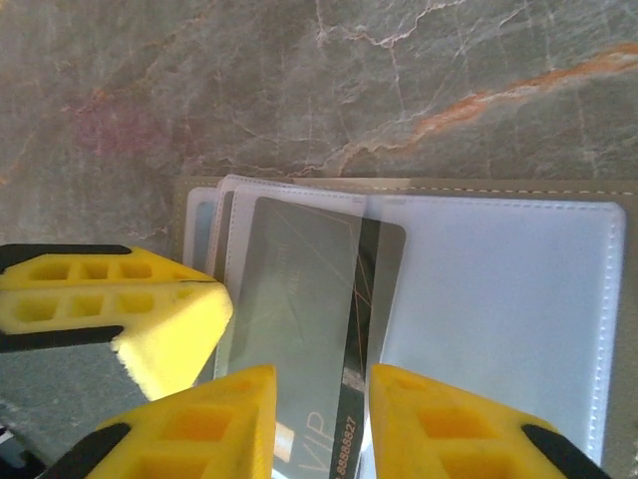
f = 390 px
depth of the half-out grey VIP card at x=299, y=269 ... 12.1 cm
depth of the spot at pixel x=597, y=240 ... 8.6 cm
depth of the spot at pixel x=391, y=112 ... 11.6 cm
depth of the spot at pixel x=317, y=51 ... 13.1 cm
depth of the spot at pixel x=483, y=307 ... 9.5 cm
